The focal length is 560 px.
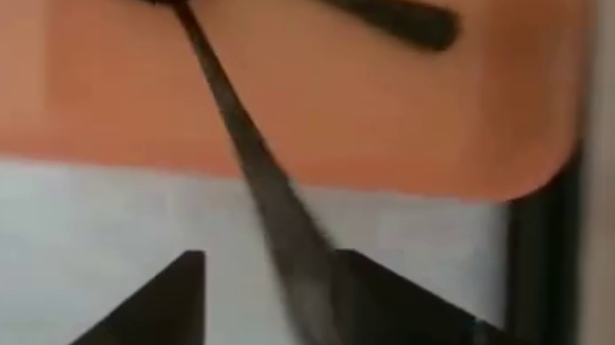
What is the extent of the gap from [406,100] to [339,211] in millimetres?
49

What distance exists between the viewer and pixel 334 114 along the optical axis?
0.218 metres

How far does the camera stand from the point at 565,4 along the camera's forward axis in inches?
8.21

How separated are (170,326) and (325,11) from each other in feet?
0.550

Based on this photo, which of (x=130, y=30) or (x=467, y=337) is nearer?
(x=467, y=337)

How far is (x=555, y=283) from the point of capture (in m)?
0.214

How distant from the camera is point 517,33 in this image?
0.214 m

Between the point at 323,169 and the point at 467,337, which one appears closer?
the point at 467,337

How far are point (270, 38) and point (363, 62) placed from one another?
0.036 meters

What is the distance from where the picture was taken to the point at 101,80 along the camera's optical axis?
21.6cm

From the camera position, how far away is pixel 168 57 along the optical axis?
21.5 cm

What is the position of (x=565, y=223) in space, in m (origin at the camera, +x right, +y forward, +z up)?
(0.089, 0.213, -0.018)

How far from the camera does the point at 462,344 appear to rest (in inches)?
2.80

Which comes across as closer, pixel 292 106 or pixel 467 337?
pixel 467 337

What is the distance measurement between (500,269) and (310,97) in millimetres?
96

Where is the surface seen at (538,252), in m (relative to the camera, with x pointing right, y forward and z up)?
(0.081, 0.215, -0.029)

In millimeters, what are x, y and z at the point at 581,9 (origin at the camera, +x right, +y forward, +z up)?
(91, 207, 55)

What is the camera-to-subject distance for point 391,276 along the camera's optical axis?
95 millimetres

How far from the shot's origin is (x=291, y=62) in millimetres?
217

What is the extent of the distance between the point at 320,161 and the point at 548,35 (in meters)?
0.090

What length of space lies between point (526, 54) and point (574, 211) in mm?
58
